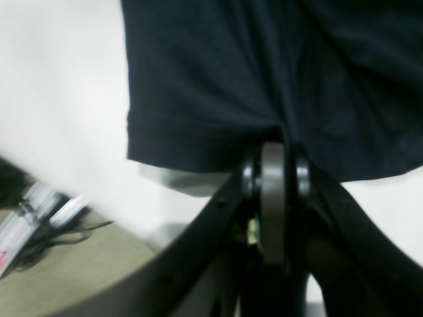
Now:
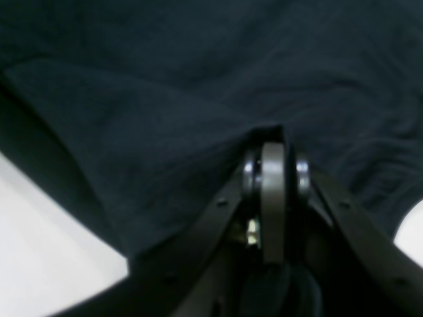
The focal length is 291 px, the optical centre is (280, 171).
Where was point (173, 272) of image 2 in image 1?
on the gripper
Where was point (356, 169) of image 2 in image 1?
out of view
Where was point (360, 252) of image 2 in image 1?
on the gripper
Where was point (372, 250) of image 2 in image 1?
on the gripper
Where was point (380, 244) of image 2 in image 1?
on the gripper
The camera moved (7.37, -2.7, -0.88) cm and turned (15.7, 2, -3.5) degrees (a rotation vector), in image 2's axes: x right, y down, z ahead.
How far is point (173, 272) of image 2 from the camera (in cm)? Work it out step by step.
In image 1: it moves with the camera, so can't triangulate
Depth: about 5.8 cm
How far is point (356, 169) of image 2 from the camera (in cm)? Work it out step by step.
In image 1: out of view, so can't triangulate
Depth: about 24.4 cm
